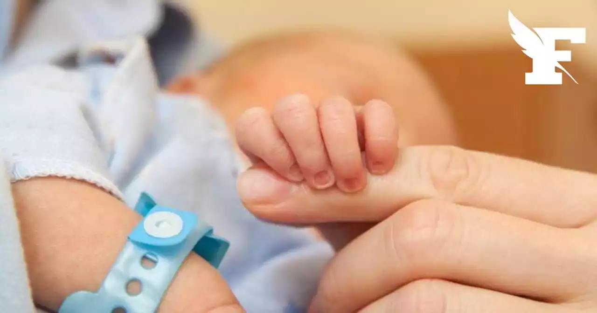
Of the blue hospital wristband at column 149, row 261 and the spot at pixel column 188, row 184, the one with the larger depth is the spot at pixel column 188, row 184.
Along the camera's viewing axis, the spot at pixel column 296, row 184 is 24.7 centimetres out.
From where the picture was taken, the spot at pixel column 526, row 267 is about 23.4 centimetres away.
The spot at pixel column 483, row 240 lies at roughly 23.3 centimetres from the camera.
The estimated distance from the blue hospital wristband at column 149, row 261 to the spot at pixel column 483, row 240 is 8.0 centimetres.
